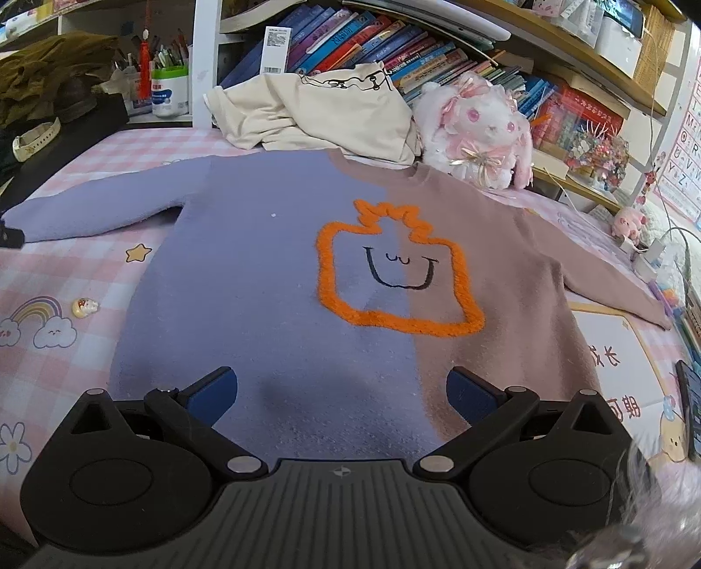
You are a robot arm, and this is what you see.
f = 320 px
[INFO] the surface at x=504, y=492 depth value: 4 centimetres
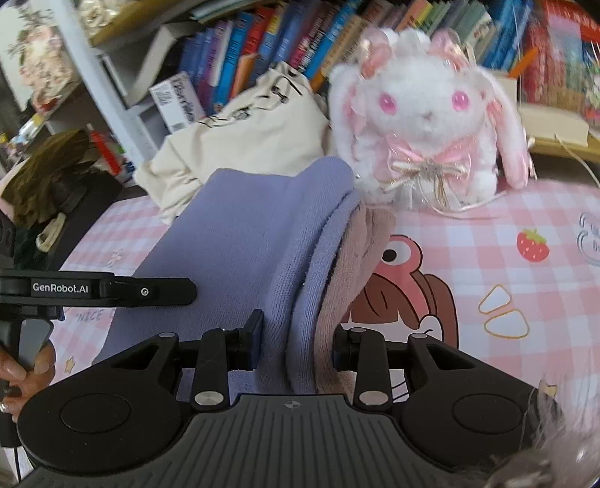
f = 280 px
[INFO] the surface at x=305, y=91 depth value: 31 centimetres
